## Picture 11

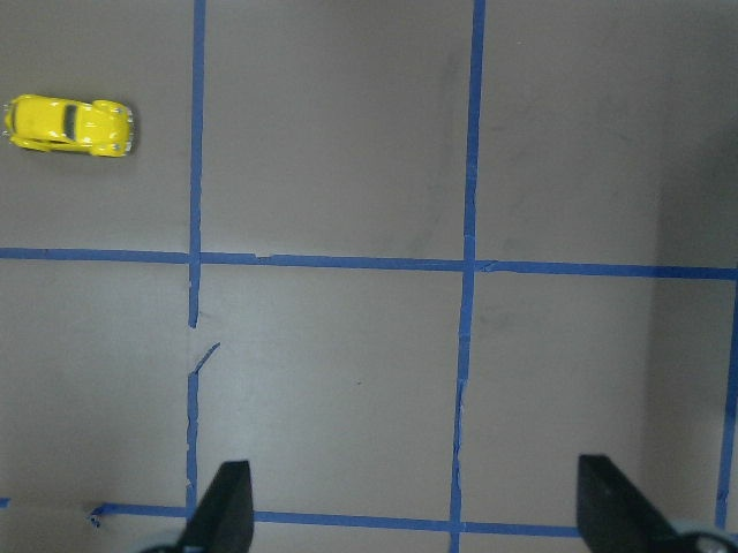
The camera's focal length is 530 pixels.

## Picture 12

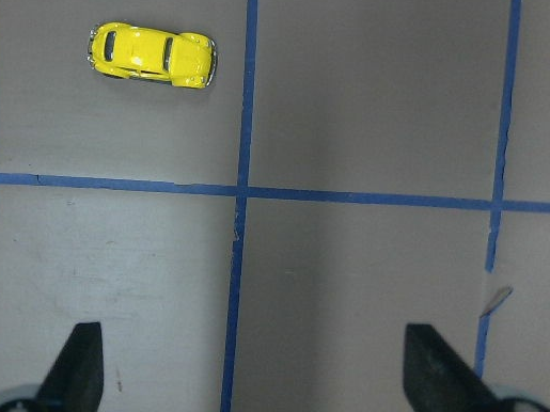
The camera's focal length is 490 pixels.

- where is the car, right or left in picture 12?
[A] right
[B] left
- B
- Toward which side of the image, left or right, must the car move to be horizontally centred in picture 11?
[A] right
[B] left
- A
